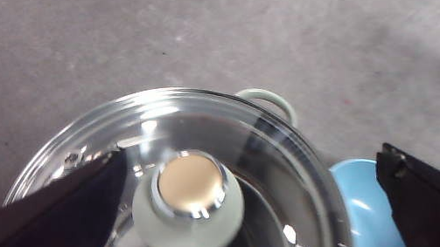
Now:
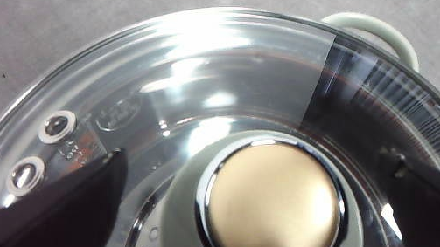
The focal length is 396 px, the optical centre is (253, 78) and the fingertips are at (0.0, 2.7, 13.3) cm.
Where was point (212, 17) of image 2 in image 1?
[165, 93]
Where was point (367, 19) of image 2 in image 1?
[264, 92]
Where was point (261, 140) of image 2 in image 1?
[186, 154]
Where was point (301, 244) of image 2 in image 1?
[202, 196]
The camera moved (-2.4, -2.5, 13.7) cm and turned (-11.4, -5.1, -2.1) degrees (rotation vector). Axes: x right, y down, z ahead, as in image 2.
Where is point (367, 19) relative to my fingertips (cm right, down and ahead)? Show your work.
Same point in image 1: (264, 92)
Lens distortion: small
With the camera's turn undone = (264, 92) rotated by (11.4, 5.1, 2.1) degrees = (301, 13)
Disparity in x = 301 - 367 = -66 px
Pixels from centre = 301 - 253 = 48 px
Depth = (focal length · move right - pixels from centre · move ahead) / disparity = (396 · (-2.4) - 48 · 13.7) / (-66) = (-950.4 - 657.6) / (-66) = -1608 / (-66) = 24.4 cm
Right of the camera = (x - centre x) · depth / focal length = (367 - 253) · 24.4 / 396 = 7.0 cm
Down from the camera = (y - centre y) · depth / focal length = (19 - 78) · 24.4 / 396 = -3.6 cm
Offset = (right, down, depth) - fingertips = (7.0, -3.6, 24.4) - (0.0, 2.7, 13.3) = (7.0, -6.3, 11.1) cm
Between the fingers? no
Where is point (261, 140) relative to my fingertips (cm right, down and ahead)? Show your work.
Same point in image 1: (186, 154)
Lens distortion: small
With the camera's turn undone = (186, 154) rotated by (11.4, 5.1, 2.1) degrees = (222, 72)
Disparity in y = 72 - 140 = -68 px
Pixels from centre = 72 - 78 = -6 px
Depth = (focal length · move down - pixels from centre · move ahead) / disparity = (396 · (-2.5) - (-6) · 13.7) / (-68) = (-990 - (-82.2)) / (-68) = -907.8 / (-68) = 13.3 cm
Right of the camera = (x - centre x) · depth / focal length = (261 - 253) · 13.3 / 396 = 0.3 cm
Down from the camera = (y - centre y) · depth / focal length = (140 - 78) · 13.3 / 396 = 2.1 cm
Offset = (right, down, depth) - fingertips = (0.3, 2.1, 13.3) - (0.0, 2.7, 13.3) = (0.3, -0.6, 0.0) cm
Between the fingers? yes
